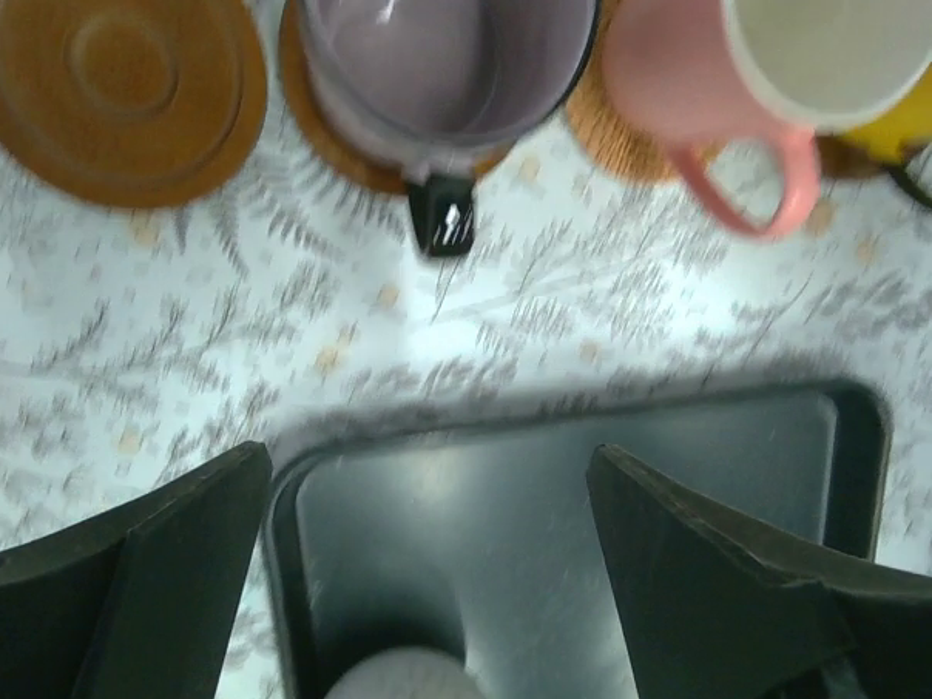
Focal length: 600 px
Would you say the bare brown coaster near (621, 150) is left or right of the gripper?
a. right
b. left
a

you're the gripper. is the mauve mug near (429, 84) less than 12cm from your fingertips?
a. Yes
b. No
b

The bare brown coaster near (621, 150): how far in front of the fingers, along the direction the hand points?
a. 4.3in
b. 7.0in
b

